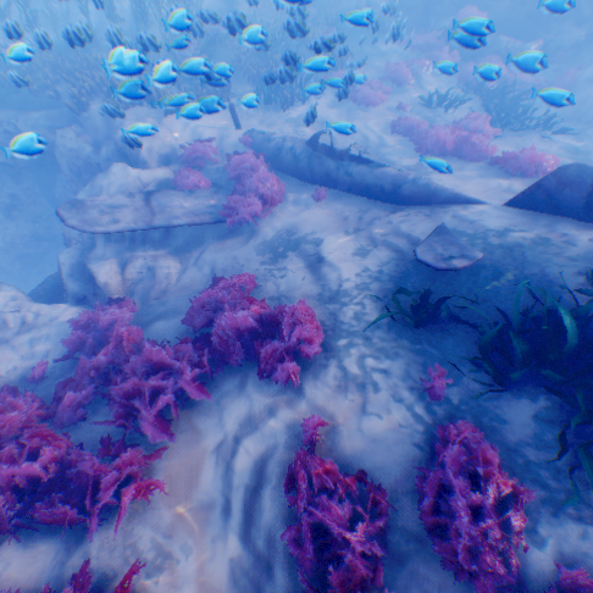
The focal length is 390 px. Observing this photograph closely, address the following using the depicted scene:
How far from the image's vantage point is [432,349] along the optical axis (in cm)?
545

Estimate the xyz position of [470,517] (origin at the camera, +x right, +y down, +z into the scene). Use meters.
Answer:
(1.64, 2.09, 3.84)

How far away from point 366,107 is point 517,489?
13.9m

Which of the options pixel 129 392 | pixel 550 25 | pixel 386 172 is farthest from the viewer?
pixel 550 25

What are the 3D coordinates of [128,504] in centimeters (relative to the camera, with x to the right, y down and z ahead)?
(-184, 226, 429)

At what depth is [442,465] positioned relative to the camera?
14.9 ft

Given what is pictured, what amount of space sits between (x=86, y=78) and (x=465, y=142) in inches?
507

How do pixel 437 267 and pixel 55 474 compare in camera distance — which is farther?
pixel 437 267

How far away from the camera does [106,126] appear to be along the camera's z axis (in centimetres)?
1305

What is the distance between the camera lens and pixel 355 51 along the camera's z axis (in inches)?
675

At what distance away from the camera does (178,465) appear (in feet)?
16.0

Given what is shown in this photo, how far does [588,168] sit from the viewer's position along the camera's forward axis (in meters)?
6.53

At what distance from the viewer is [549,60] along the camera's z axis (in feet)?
53.4

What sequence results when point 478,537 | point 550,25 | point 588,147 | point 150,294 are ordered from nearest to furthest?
1. point 478,537
2. point 150,294
3. point 588,147
4. point 550,25

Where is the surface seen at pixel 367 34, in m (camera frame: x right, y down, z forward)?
(3.31, -12.27, 17.93)

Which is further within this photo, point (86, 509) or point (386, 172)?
point (386, 172)

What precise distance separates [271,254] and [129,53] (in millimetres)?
4478

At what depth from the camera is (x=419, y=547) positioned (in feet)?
13.5

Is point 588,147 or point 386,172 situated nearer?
point 386,172

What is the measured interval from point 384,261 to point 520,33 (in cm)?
1663

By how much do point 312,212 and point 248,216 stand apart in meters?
1.58

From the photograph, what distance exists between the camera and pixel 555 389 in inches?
174

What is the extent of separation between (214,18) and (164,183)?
4.55 metres
